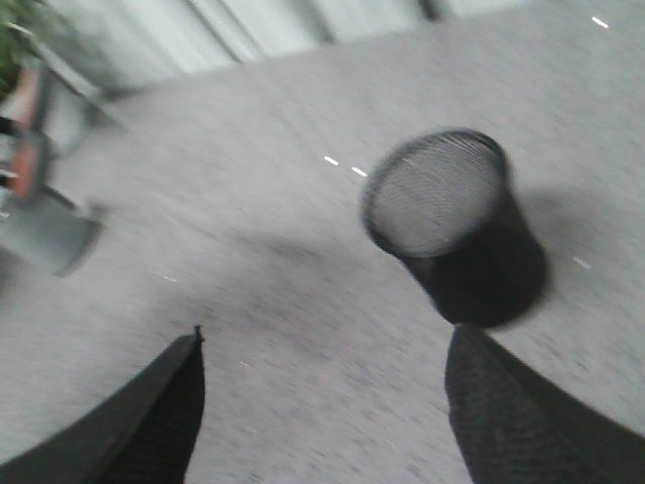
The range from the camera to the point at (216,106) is 75.9 cm.
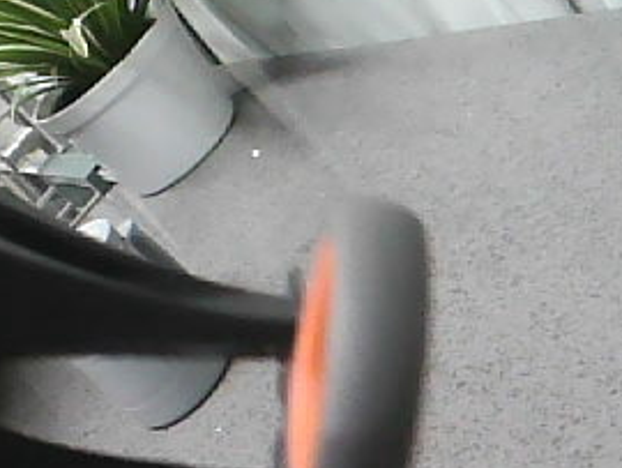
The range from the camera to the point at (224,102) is 112.9 cm.
